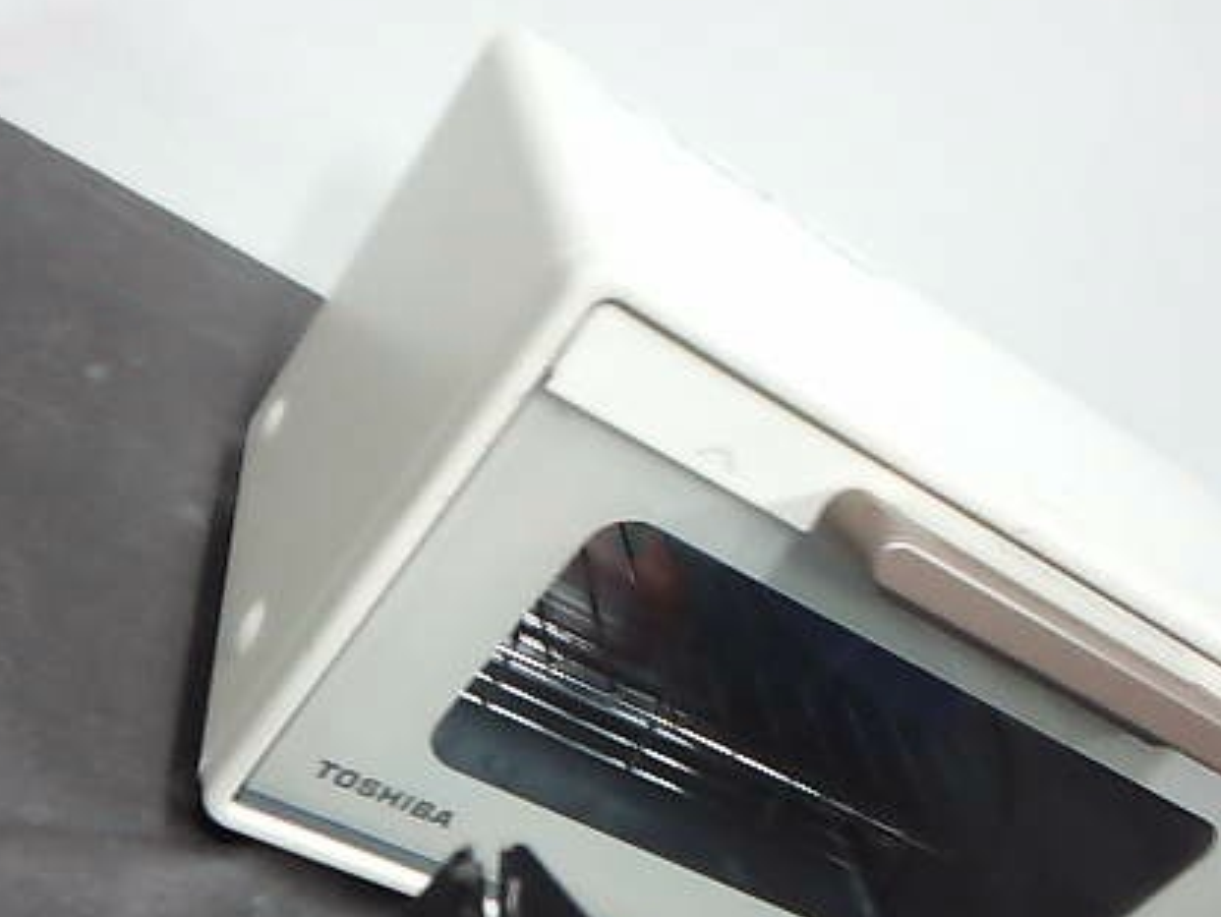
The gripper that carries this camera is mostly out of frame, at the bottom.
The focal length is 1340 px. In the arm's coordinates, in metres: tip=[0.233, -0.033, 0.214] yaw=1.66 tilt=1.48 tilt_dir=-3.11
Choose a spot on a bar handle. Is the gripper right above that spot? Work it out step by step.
Bar handle: pixel (906, 558)
Going straight down, the gripper lands: below the image
Error right in the image ≈ 0.097 m
Error up in the image ≈ 0.157 m
Image right, in the arm's axes = (cos(yaw), sin(yaw)) = (cos(1.66), sin(1.66)) = (-0.089, 0.996)
Image up, in the arm's axes = (-sin(yaw), cos(yaw)) = (-0.996, -0.089)
Move = error right × image right + error up × image up = 0.097 × (-0.089, 0.996) + 0.157 × (-0.996, -0.089) = (-0.165, 0.083) m
New position = tip + move = (0.233, -0.033) + (-0.165, 0.083) = (0.068, 0.050) m
Distance to move = √((-0.165)² + 0.083²) = 0.185 m
Lined up (within 0.02 m)? 0.185 ≥ 0.02, so no
